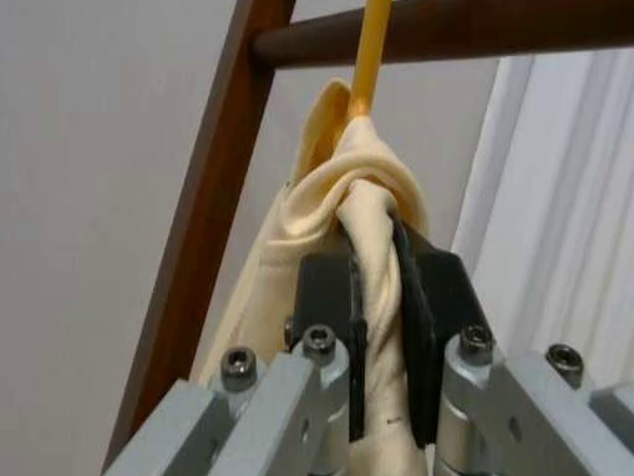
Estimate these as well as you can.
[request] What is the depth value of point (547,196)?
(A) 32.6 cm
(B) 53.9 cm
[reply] B
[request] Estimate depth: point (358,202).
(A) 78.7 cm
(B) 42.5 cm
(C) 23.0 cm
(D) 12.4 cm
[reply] D
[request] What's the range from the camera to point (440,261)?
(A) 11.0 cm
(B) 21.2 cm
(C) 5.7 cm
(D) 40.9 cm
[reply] A
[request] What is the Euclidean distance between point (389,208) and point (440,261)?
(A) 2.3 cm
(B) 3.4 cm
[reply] A
